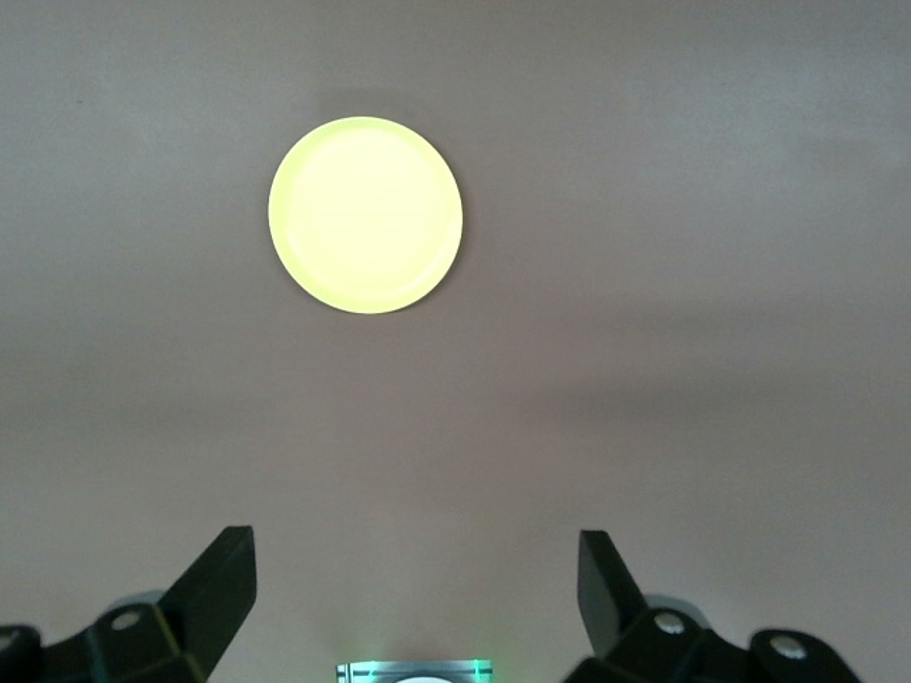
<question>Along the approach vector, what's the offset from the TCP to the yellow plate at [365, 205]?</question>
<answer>15.6 in</answer>
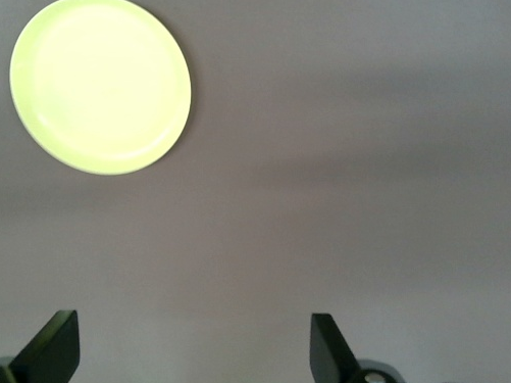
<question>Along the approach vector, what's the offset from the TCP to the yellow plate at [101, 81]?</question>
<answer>10.9 in</answer>
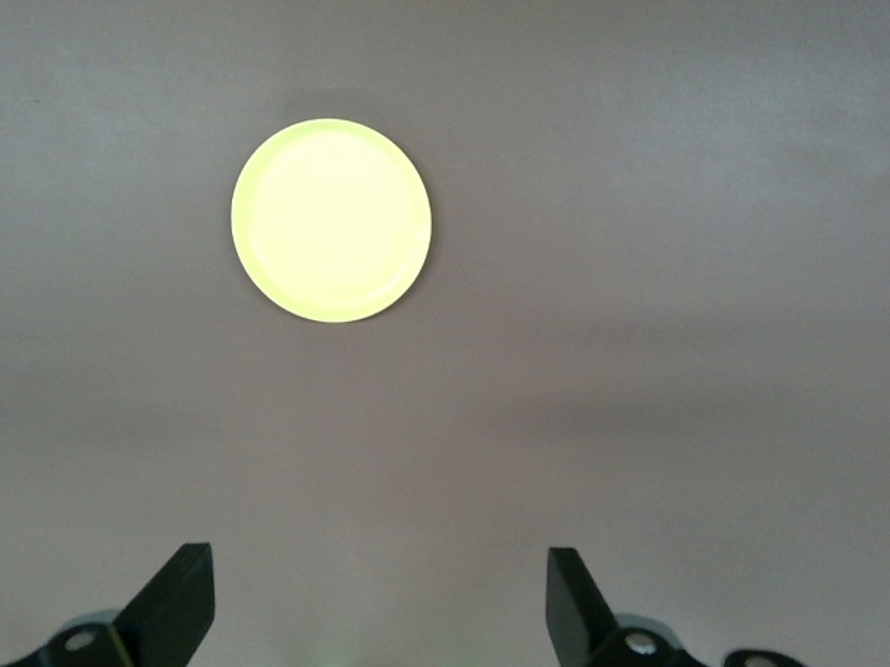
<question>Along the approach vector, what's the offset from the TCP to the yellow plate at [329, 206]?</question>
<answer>15.5 in</answer>
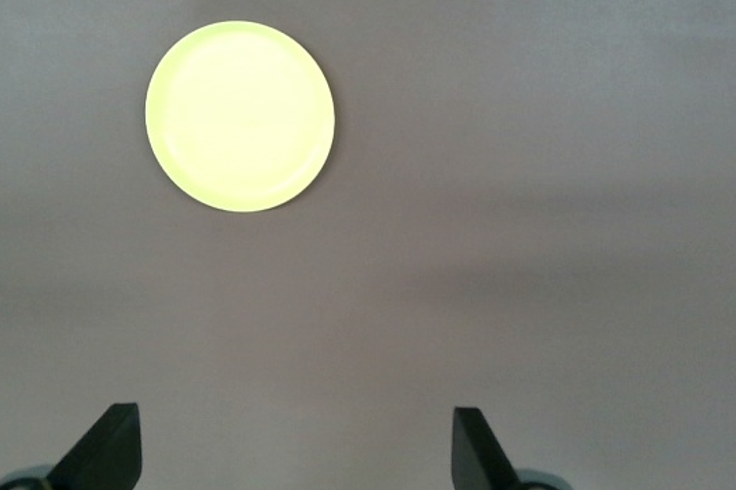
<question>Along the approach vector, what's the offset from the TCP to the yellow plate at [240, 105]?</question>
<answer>15.3 in</answer>
